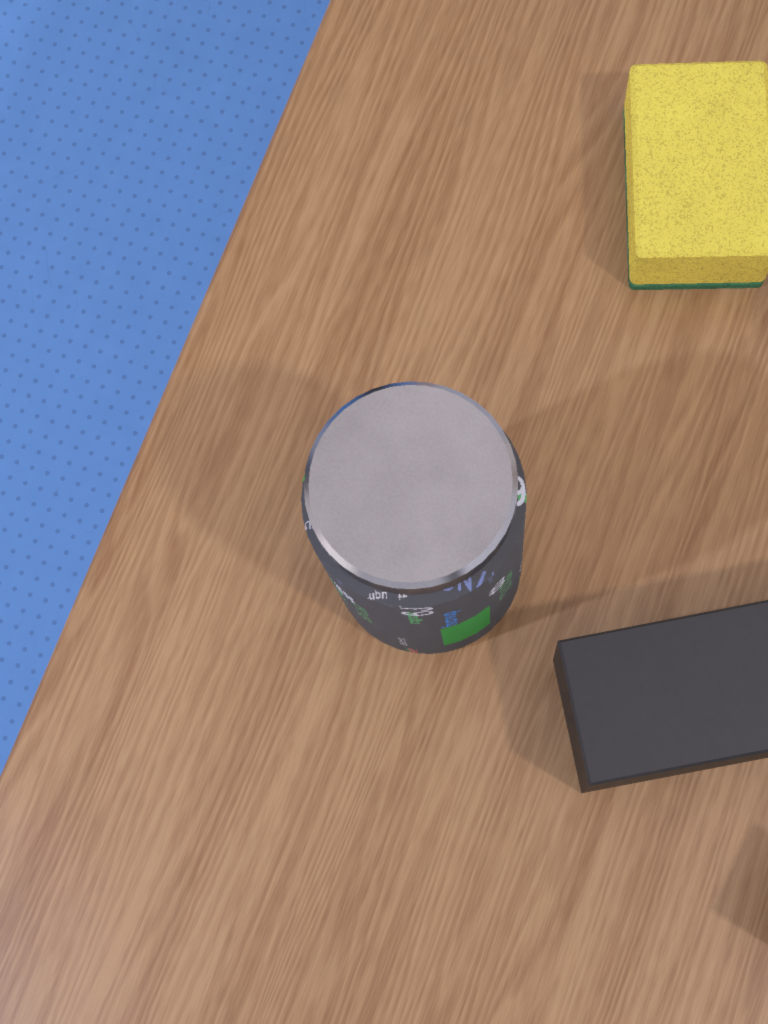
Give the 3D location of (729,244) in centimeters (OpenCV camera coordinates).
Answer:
(15.0, -11.6, 63.5)

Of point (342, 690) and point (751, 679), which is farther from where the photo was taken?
point (342, 690)

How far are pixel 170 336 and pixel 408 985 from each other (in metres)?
1.108

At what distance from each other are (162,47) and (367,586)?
1334mm

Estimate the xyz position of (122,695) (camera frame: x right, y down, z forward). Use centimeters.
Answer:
(-11.6, 8.1, 64.9)

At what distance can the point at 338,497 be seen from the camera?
51.5 centimetres

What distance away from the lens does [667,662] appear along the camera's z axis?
22.72 inches

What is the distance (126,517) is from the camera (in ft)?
2.193

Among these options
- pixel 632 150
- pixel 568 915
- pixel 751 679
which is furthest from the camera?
pixel 632 150

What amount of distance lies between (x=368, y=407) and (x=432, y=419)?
2.3 centimetres

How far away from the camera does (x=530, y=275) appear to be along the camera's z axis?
681mm

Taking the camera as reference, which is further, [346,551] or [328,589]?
[328,589]

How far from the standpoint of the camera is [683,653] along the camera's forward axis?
578mm

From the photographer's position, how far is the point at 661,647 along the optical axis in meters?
0.579

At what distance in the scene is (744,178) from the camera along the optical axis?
642mm

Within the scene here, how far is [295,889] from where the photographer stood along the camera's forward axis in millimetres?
623

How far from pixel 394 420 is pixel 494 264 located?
190mm
